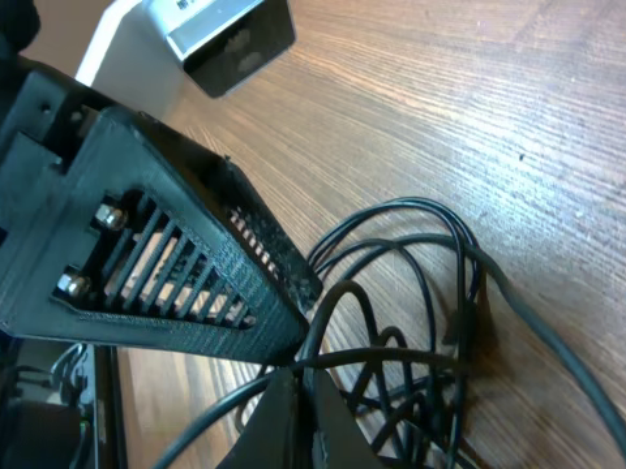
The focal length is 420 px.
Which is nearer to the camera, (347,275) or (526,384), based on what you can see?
(526,384)

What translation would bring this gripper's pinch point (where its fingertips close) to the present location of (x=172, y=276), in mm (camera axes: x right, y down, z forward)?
(-38, -23, 26)

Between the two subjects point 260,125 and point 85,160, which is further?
point 260,125

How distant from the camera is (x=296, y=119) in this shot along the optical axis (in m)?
0.381

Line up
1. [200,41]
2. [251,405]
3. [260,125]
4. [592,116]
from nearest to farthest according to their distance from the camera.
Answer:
[200,41], [592,116], [251,405], [260,125]

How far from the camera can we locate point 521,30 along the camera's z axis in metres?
0.244

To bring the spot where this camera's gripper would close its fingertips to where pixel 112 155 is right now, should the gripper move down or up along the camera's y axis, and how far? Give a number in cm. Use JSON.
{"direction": "up", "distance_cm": 5.5}

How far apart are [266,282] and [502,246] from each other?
0.131m

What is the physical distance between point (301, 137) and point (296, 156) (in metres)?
0.019

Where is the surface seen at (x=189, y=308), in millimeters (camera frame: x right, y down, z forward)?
(-34, 20, 117)

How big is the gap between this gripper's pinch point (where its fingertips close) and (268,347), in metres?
0.025

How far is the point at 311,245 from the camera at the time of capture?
29.4 centimetres

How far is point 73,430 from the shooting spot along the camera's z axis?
0.346 metres

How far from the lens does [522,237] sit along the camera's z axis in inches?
7.62

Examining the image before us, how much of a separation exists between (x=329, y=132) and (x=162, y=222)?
240 mm

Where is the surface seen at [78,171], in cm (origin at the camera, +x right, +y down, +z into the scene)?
(-5.9, -1.6, 10.6)

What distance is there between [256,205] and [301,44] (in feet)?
1.001

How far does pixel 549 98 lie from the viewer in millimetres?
213

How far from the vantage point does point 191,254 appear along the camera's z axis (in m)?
0.118

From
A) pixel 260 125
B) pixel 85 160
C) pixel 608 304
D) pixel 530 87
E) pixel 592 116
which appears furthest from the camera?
pixel 260 125

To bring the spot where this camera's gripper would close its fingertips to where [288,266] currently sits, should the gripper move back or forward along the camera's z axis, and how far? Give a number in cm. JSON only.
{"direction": "forward", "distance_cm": 9.9}

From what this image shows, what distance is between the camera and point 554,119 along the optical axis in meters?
0.207

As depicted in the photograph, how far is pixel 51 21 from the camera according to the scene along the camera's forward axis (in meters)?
0.643

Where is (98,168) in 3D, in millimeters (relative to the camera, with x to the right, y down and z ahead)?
(-54, -17, 106)

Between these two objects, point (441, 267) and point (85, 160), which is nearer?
point (85, 160)

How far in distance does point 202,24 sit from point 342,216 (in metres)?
0.168

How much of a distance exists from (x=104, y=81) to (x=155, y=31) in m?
0.027
